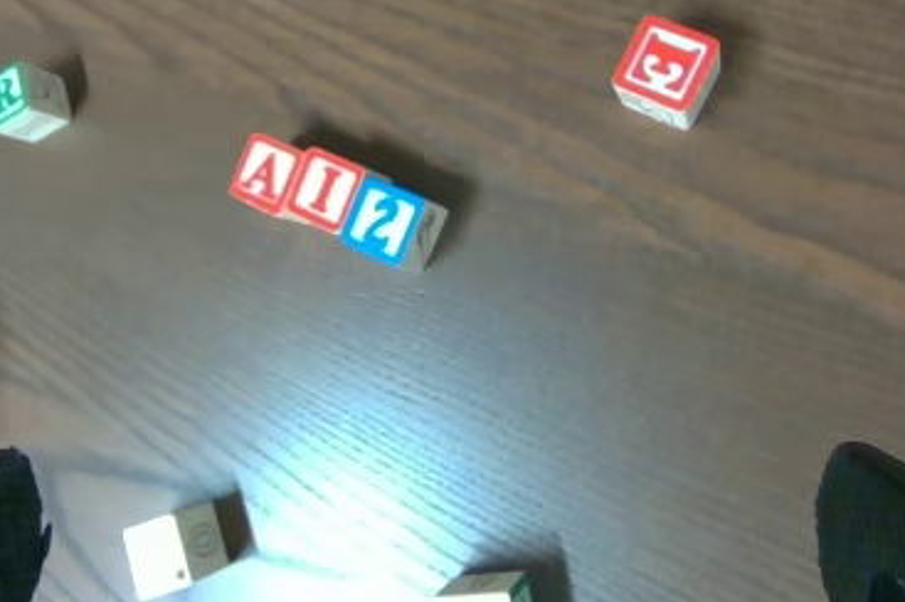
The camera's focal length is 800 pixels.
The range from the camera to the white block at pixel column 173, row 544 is 347 millimeters.
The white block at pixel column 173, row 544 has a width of 39 millimeters.
